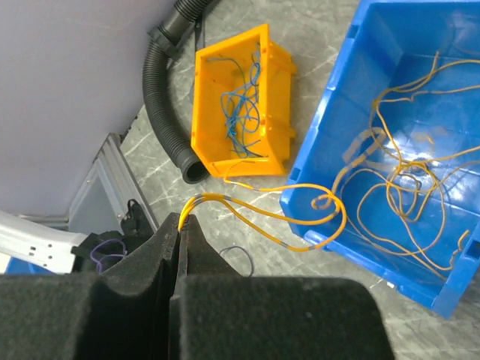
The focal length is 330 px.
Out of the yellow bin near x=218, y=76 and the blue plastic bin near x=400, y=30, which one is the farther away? Depth comparison of the yellow bin near x=218, y=76 and the blue plastic bin near x=400, y=30: the farther is the yellow bin.
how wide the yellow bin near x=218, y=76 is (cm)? For the yellow bin near x=218, y=76, the width is 13 centimeters.
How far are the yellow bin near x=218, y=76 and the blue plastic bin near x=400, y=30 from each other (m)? The yellow bin near x=218, y=76 and the blue plastic bin near x=400, y=30 sit about 0.24 meters from each other.
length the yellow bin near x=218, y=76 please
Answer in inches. The physical length of the yellow bin near x=218, y=76 comes to roughly 7 inches.
